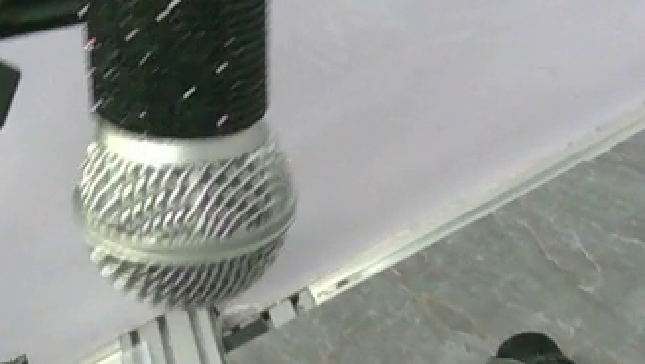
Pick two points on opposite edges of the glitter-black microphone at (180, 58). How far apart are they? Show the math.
Physical size ≈ 3.6 cm
Endpoints: (89, 58), (266, 58)
Size in pixels = 266 − 89 = 177 px
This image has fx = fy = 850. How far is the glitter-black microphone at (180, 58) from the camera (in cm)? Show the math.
Depth = focal length × physical size / size in pixels = 850 × 3.6 / 177 = 17.3 cm
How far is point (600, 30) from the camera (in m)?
0.72
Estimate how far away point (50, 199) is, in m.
0.70
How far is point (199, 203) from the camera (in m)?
0.18
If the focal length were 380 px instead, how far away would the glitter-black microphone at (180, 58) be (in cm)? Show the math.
Depth = focal length × physical size / size in pixels = 380 × 3.6 / 177 = 7.7 cm
